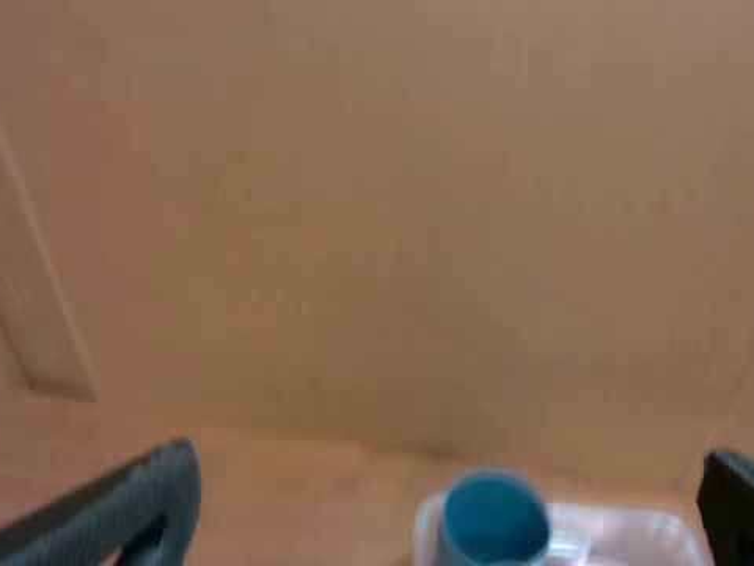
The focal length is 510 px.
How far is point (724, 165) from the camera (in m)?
0.446
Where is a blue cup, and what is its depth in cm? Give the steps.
Location: (495, 519)
Opposite edges: (442, 518), (547, 518)
Size in pixels = 547 - 442 = 105 px
True size ~ 9.3 cm
Depth = focal length * true size / size in pixels = 510 * 9.3 / 105 = 45.2 cm
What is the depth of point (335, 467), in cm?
65.5
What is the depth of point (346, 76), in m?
0.417
